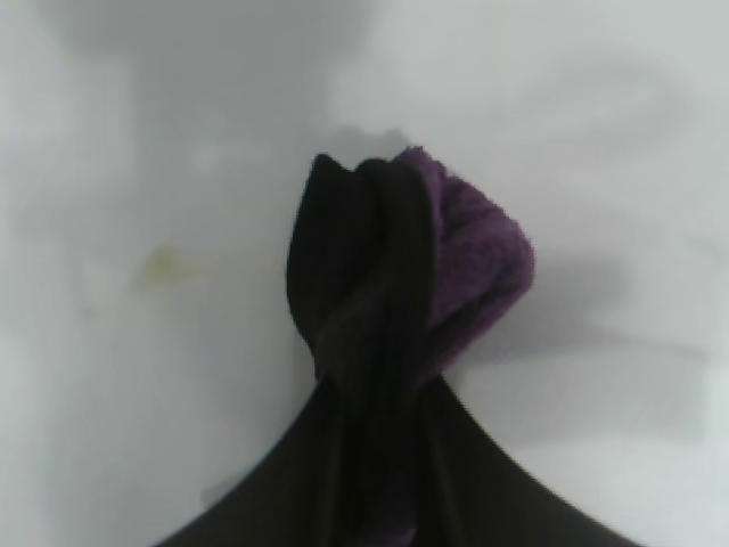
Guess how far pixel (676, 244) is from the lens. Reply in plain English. Looks like 124mm.
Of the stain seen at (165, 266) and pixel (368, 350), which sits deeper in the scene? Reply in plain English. The stain seen at (165, 266) sits farther back.
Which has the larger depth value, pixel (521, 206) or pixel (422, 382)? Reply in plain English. Pixel (521, 206) sits farther back.
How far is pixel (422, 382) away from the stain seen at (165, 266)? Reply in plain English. Somewhere around 86mm.
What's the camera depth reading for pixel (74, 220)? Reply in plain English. It's roughly 166mm from the lens.
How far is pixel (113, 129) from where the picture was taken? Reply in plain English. It's about 160mm away.
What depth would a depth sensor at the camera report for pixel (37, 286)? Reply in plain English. Its depth is about 171mm.
